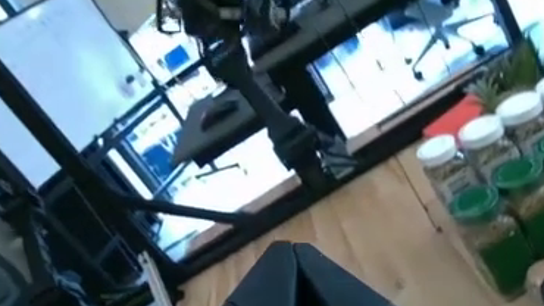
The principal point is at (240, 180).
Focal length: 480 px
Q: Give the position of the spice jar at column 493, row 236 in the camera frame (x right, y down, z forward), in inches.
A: (8.5, 2.0, 16.5)
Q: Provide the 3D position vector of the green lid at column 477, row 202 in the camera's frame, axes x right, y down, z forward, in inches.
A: (8.0, 0.8, 16.6)
